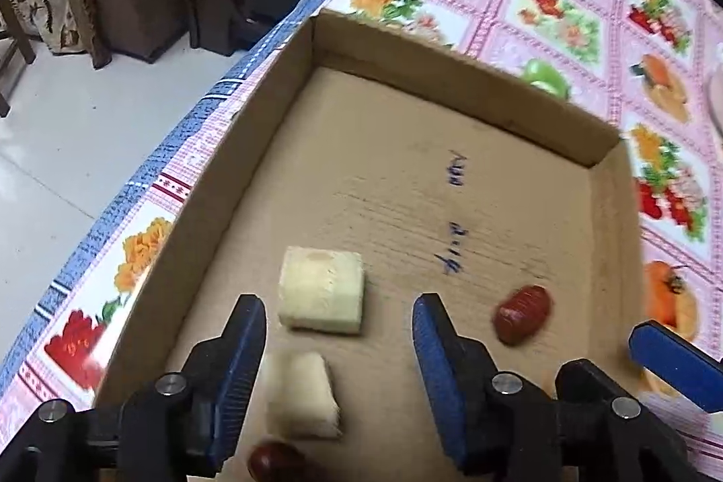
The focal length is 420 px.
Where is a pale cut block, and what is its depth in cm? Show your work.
Pixel: (319, 283)
Opposite edges: (278, 286), (363, 294)
Apparent span = √((363 − 278)² + (294 − 286)²) = 85 px
Physical span ≈ 3.2 cm
Distance = focal length × physical span / apparent span = 420 × 3.2 / 85 = 15.8 cm
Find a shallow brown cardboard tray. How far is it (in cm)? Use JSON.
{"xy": [341, 149], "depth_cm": 21.8}
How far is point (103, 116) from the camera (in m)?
1.183
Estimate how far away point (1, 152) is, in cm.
108.9
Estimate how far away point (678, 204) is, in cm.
23.5
